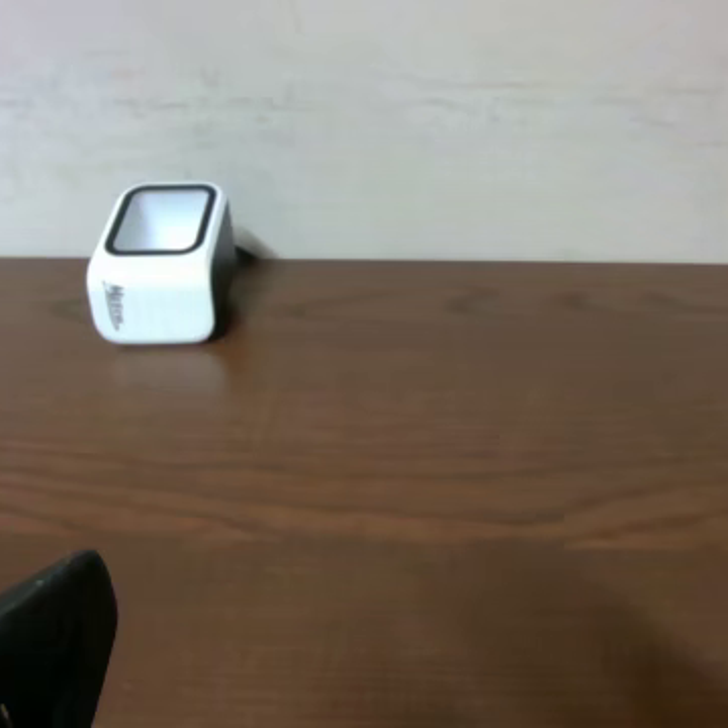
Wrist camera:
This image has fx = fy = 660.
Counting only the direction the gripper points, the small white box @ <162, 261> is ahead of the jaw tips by 0.370 metres.
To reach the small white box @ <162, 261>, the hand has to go left.
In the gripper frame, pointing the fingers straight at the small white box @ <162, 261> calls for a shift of 0.188 metres to the left and 0.055 metres down.
